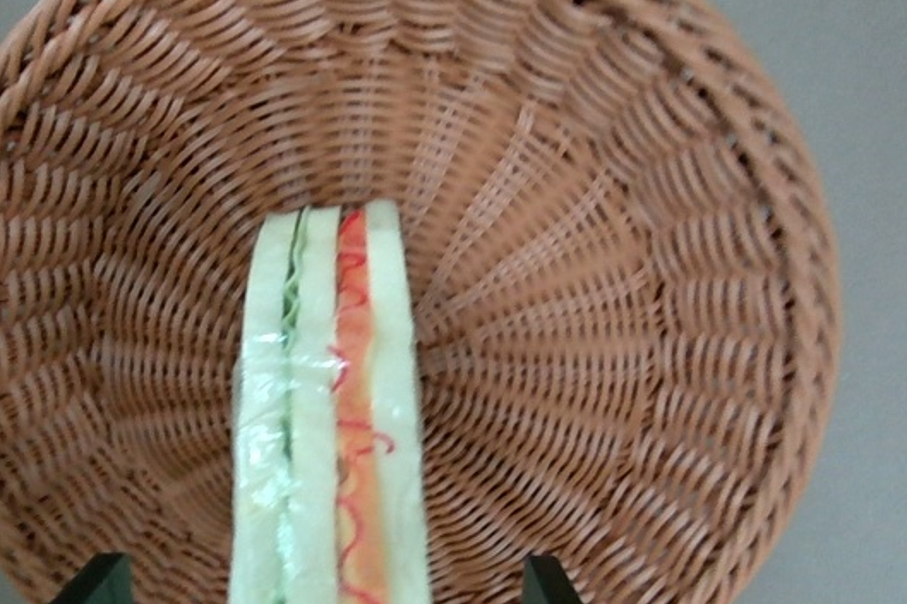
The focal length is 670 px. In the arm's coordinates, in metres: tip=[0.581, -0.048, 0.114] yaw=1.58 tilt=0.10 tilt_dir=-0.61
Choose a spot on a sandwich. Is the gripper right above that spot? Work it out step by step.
Sandwich: pixel (335, 464)
Where the gripper would land: (332, 565)
Error right in the image: about -0.001 m
Error up in the image: about 0.019 m
Image right, in the arm's axes = (cos(yaw), sin(yaw)) = (cos(1.58), sin(1.58)) = (-0.009, 1.000)
Image up, in the arm's axes = (-sin(yaw), cos(yaw)) = (-1.000, -0.009)
Move = error right * image right + error up * image up = -0.001 * (-0.009, 1.000) + 0.019 * (-1.000, -0.009) = (-0.019, -0.001) m
Target = tip + move = (0.581, -0.048) + (-0.019, -0.001) = (0.562, -0.049) m
Distance to move = sqrt((-0.019)^2 + (-0.001)^2) = 0.019 m
Lined up (within 0.02 m)? 0.019 < 0.02, so yes
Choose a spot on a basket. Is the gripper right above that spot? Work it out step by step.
Basket: pixel (635, 275)
Where the gripper would land: (332, 565)
Error right in the image: about 0.100 m
Error up in the image: about 0.057 m
Image right, in the arm's axes = (cos(yaw), sin(yaw)) = (cos(1.58), sin(1.58)) = (-0.009, 1.000)
Image up, in the arm's axes = (-sin(yaw), cos(yaw)) = (-1.000, -0.009)
Move = error right * image right + error up * image up = 0.100 * (-0.009, 1.000) + 0.057 * (-1.000, -0.009) = (-0.058, 0.099) m
Target = tip + move = (0.581, -0.048) + (-0.058, 0.099) = (0.523, 0.051) m
Distance to move = sqrt((-0.058)^2 + 0.099^2) = 0.115 m
Lined up (within 0.02 m)? 0.115 >= 0.02, so no
